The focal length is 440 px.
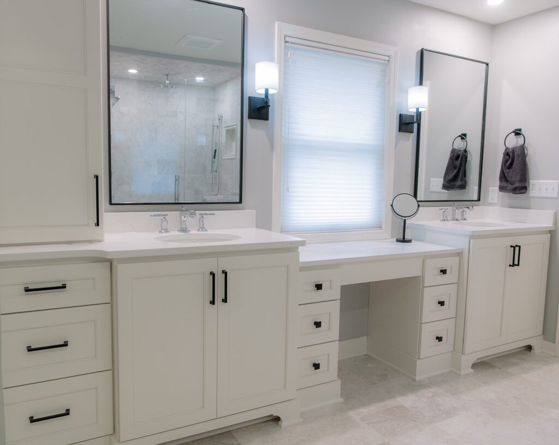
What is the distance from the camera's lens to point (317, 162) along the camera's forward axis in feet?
8.91

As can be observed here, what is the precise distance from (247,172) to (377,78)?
44.6 inches

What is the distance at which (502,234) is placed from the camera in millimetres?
2760

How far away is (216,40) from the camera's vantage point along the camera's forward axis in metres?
2.30

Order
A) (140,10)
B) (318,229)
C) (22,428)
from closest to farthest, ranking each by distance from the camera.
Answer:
(22,428) → (140,10) → (318,229)

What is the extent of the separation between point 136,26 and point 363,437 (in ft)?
7.20

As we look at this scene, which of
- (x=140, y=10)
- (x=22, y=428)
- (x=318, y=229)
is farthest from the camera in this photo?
(x=318, y=229)

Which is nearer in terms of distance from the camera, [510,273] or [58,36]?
[58,36]

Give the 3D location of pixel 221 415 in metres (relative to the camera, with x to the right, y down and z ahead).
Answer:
(-0.25, 0.84, 1.92)

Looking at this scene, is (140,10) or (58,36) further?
(140,10)

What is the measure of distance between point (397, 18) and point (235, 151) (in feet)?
4.89

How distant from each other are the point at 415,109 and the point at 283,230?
1.18 metres

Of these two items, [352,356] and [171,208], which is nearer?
[171,208]

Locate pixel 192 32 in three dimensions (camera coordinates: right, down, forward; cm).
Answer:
(-44, -96, 225)

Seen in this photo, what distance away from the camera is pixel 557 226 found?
3008mm

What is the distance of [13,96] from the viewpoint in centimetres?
167

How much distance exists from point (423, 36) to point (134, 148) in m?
2.12

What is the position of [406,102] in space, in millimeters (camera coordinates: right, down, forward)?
(863, -815, 2996)

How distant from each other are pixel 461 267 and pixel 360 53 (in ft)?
4.80

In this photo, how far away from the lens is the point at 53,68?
1.72 meters

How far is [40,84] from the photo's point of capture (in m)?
1.71

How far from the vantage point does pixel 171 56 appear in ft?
7.22

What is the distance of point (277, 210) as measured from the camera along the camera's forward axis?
2.57m
